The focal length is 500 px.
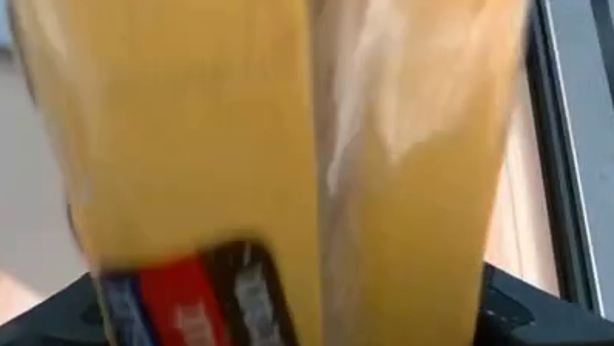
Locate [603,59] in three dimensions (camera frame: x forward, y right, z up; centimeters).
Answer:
(175.5, 95.3, 37.2)

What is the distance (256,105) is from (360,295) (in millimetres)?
27

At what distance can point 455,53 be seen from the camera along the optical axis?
0.191 ft

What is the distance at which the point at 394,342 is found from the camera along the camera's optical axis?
68 millimetres

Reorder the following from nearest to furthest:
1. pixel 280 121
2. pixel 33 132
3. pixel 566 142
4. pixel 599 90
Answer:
pixel 280 121 < pixel 33 132 < pixel 566 142 < pixel 599 90

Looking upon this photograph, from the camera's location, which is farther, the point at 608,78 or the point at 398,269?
the point at 608,78

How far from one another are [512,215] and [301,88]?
43.6 centimetres

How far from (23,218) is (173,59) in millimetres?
375

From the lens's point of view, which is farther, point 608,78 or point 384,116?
point 608,78

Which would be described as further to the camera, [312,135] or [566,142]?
[566,142]

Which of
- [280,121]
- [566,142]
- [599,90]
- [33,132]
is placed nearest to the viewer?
[280,121]

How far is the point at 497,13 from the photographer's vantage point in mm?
58

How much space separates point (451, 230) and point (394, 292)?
0.010m

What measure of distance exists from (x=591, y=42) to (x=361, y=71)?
198.4 centimetres

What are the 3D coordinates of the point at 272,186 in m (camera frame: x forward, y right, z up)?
(0.057, -0.004, -0.001)

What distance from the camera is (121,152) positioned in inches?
2.06

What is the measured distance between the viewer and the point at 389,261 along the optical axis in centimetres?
6.4

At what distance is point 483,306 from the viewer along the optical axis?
70 mm

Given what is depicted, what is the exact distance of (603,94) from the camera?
1.709m

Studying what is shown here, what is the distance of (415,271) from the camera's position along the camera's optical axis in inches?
2.56

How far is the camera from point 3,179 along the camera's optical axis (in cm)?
36.6

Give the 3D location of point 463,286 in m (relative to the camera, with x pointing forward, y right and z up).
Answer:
(0.068, 0.019, -0.014)

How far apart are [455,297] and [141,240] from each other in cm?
4.0
